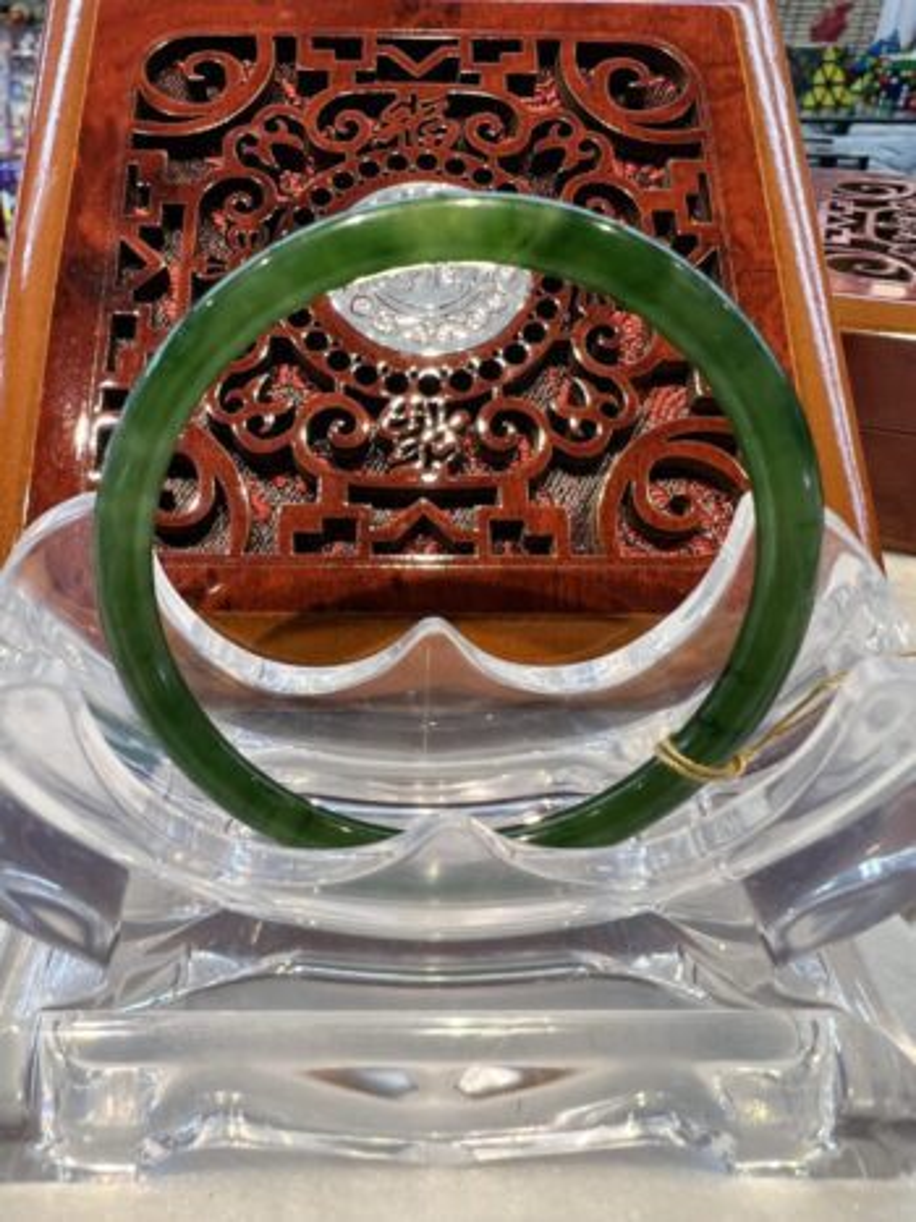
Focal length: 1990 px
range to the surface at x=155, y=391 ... 20.1 centimetres.
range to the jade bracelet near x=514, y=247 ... 19.8 centimetres.
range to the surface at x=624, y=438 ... 28.7 centimetres.
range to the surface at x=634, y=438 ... 28.7 centimetres.
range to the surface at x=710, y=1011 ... 20.8 centimetres.
